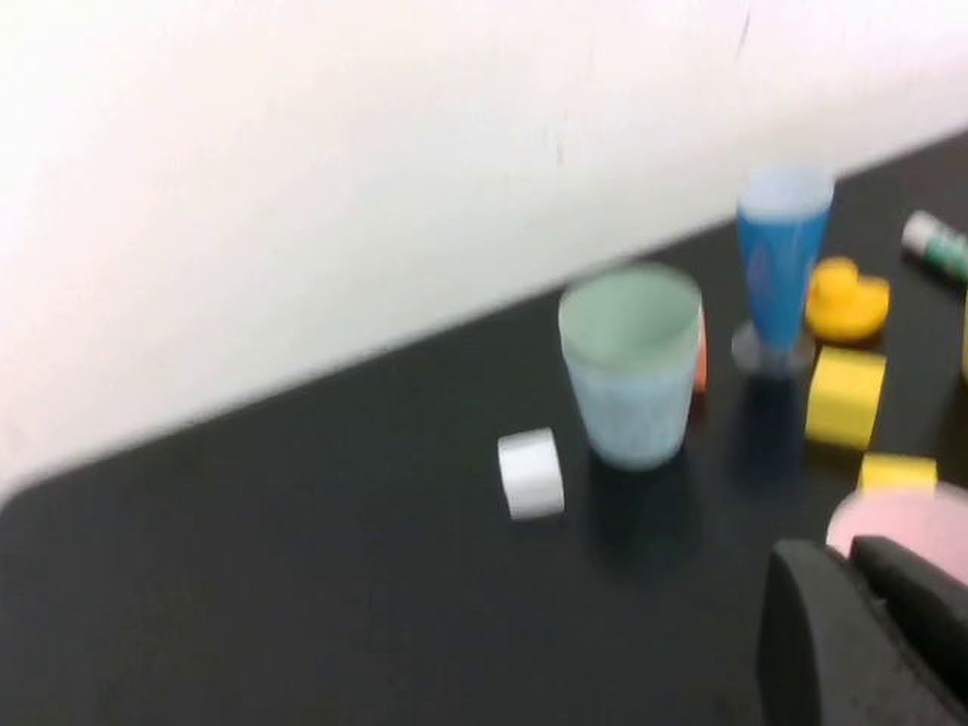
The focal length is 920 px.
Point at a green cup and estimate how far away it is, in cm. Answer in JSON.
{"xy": [629, 321], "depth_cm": 55.5}
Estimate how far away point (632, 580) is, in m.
0.499
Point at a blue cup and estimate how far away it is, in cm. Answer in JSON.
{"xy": [784, 200], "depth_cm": 54.5}
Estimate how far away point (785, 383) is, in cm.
59.8
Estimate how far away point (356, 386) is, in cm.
66.4
